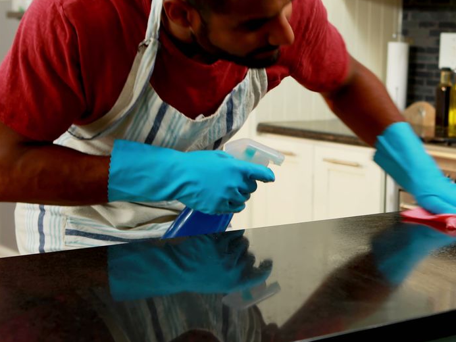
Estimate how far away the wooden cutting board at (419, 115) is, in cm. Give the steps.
Edges: (402, 113), (435, 113)
Physical size ≈ 13.7 cm
Size in the image = 435 - 402 = 33 px
Focal length ≈ 820 px
Depth = focal length · physical size / size in the image = 820 · 13.7 / 33 = 340.4 cm
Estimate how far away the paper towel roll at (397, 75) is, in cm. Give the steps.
Edges: (402, 40), (399, 108)
Physical size ≈ 30.5 cm
Size in the image = √((402 - 399)² + (108 - 40)²) = 68 px
Depth = focal length · physical size / size in the image = 820 · 30.5 / 68 = 367.8 cm
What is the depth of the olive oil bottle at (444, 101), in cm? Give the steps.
Edges: (445, 68), (440, 128)
Physical size ≈ 24.6 cm
Size in the image = √((445 - 440)² + (128 - 68)²) = 60 px
Depth = focal length · physical size / size in the image = 820 · 24.6 / 60 = 336.2 cm
